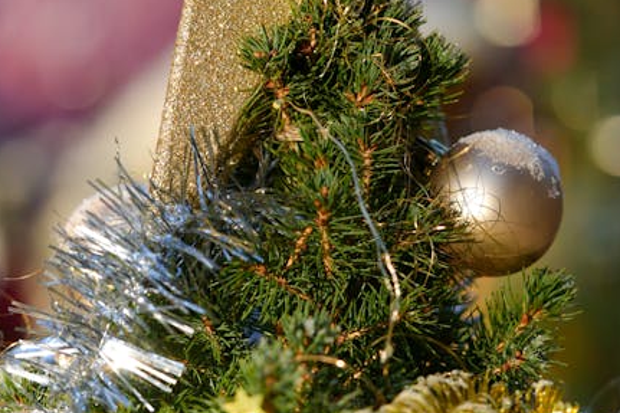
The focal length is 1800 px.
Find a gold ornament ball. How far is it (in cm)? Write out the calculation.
Location: (501, 199)
Endpoints: (484, 131), (518, 269)
Size in the image = sqrt((518 - 484)^2 + (269 - 131)^2) = 142 px
Physical size ≈ 4.0 cm
Distance = focal length * physical size / size in the image = 1800 * 4.0 / 142 = 50.7 cm
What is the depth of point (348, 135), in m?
0.483
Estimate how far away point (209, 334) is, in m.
0.472
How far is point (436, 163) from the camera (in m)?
0.515
